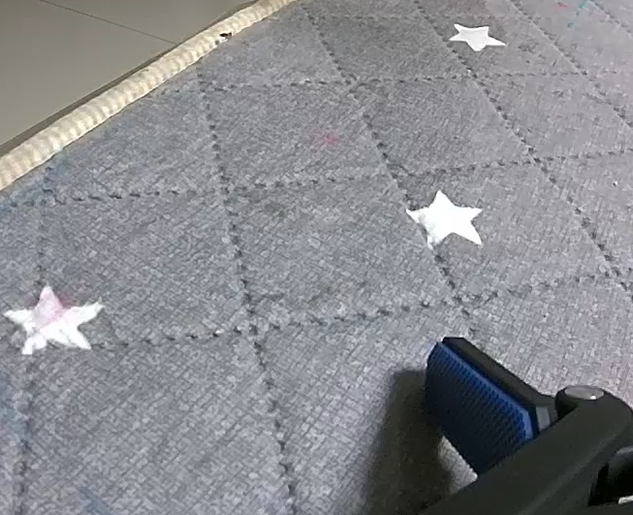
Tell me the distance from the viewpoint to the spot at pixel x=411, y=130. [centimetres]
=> ~23.8 cm.
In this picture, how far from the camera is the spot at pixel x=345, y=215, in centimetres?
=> ~20.3 cm.
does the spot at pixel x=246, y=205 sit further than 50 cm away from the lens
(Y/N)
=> N.
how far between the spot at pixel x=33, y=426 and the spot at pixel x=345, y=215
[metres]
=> ~0.102 m.
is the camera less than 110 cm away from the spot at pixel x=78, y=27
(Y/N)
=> N.
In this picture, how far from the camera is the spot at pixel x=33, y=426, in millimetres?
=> ~142 mm.
